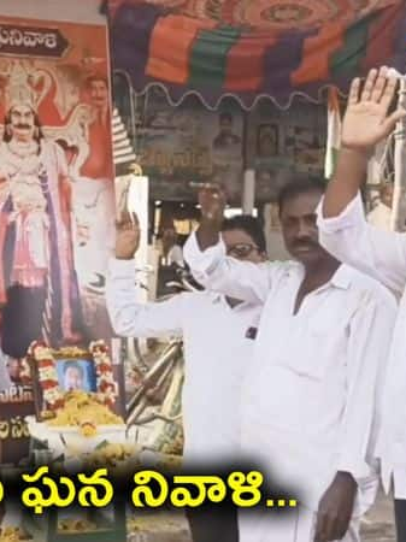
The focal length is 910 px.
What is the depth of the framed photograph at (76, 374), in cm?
446.1
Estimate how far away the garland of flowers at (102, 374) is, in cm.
450.8
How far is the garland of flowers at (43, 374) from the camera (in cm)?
443.0
